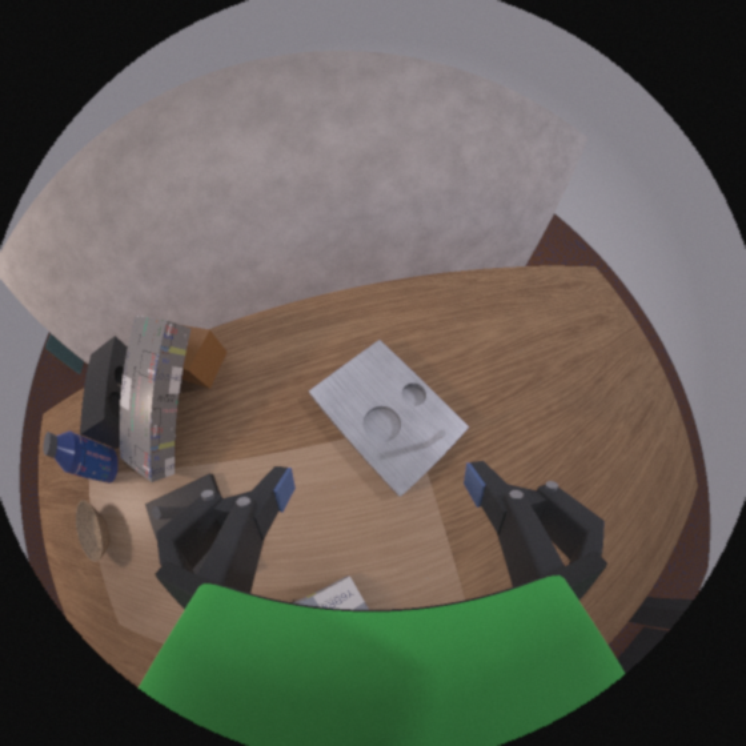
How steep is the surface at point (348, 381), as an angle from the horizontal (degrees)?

0

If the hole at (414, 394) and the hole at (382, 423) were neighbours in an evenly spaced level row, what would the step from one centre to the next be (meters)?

0.046

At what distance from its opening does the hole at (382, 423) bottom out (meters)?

0.009

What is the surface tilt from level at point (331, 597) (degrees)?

36

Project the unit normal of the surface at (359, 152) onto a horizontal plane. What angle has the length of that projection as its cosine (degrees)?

0

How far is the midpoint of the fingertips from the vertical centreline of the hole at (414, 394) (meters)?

0.100

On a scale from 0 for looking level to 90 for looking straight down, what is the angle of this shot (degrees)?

63

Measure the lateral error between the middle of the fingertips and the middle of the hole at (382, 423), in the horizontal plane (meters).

0.059

